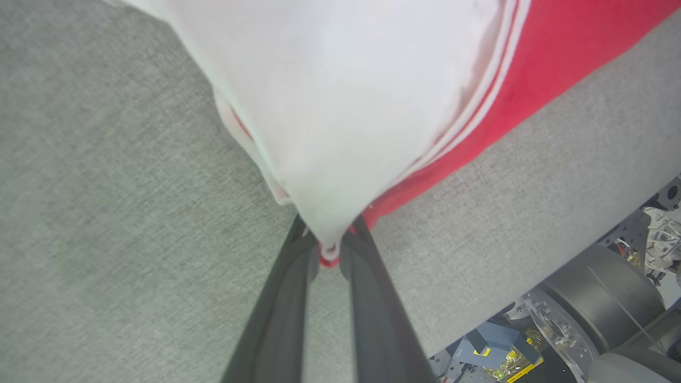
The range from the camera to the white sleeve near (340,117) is 9.6 cm.
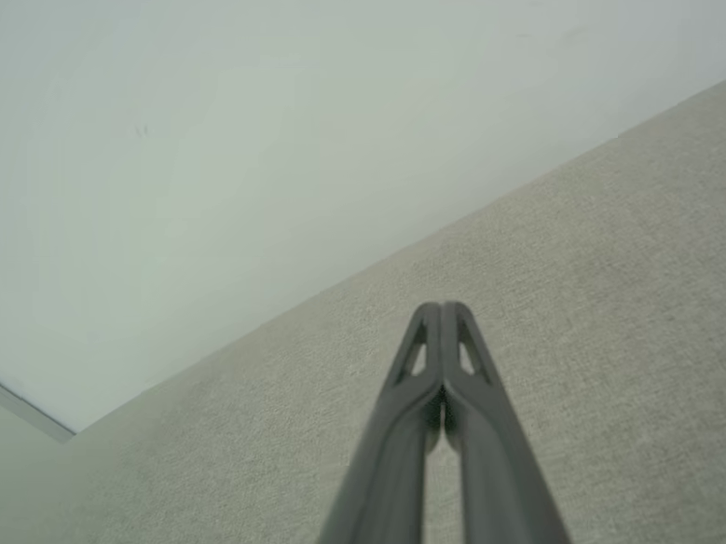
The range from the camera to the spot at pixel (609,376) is 20.1 cm.
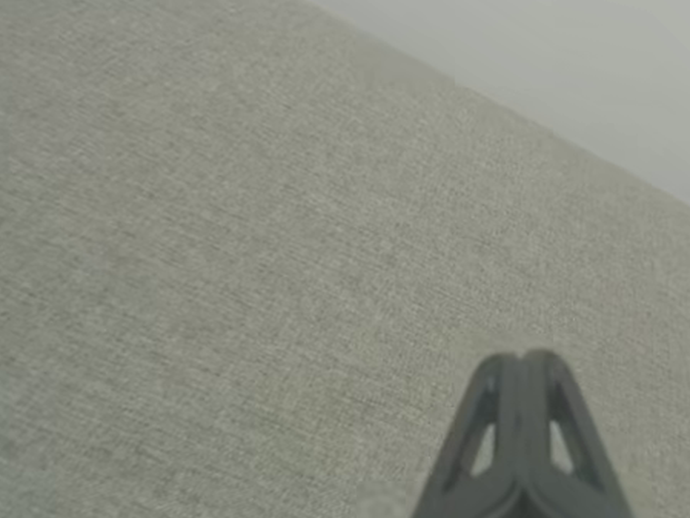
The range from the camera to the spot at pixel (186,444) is 20.3 cm.
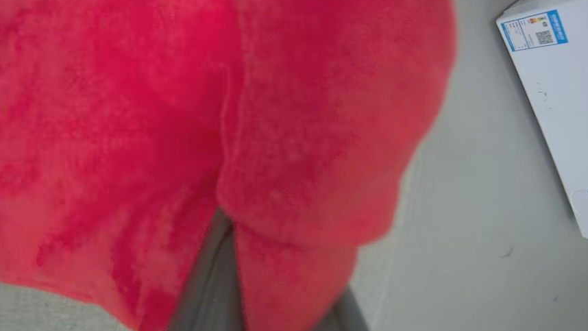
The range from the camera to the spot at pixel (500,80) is 73.8 cm.
